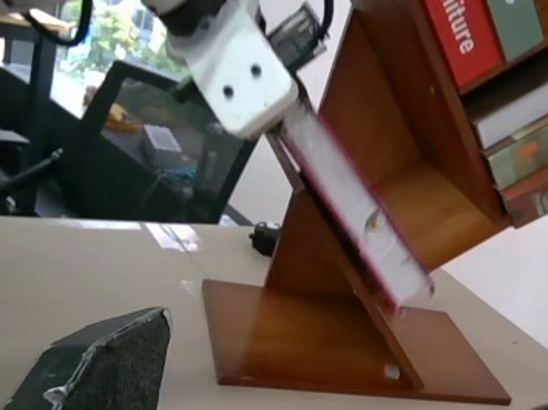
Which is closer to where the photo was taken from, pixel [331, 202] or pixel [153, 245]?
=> pixel [331, 202]
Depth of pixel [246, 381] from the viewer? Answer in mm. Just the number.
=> 476
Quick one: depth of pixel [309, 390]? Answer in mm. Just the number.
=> 492
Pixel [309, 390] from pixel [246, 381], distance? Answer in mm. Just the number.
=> 55
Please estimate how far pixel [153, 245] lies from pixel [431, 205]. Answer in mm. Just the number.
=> 306
